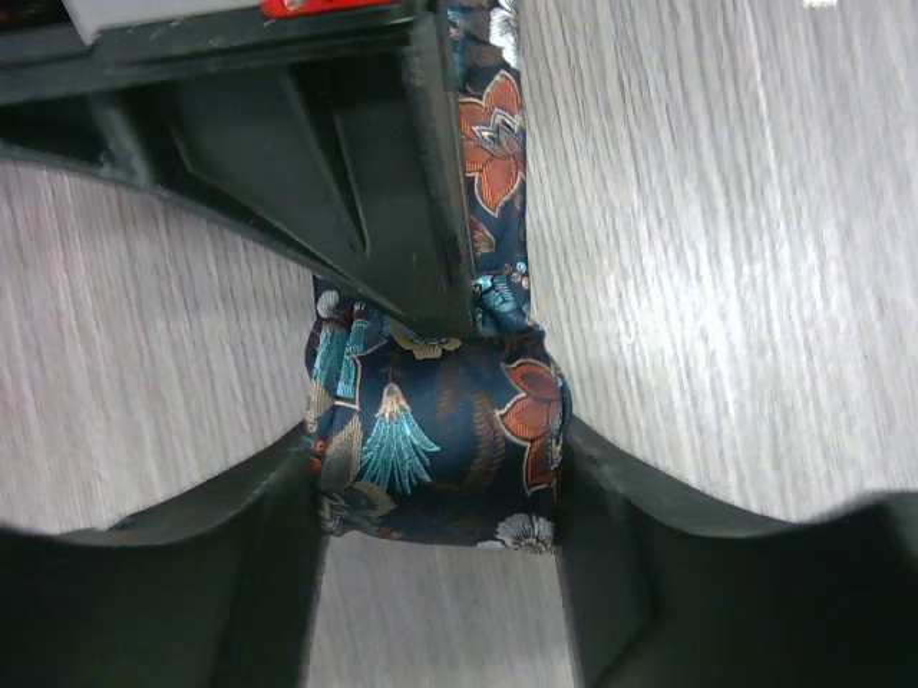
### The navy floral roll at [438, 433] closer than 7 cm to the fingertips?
yes

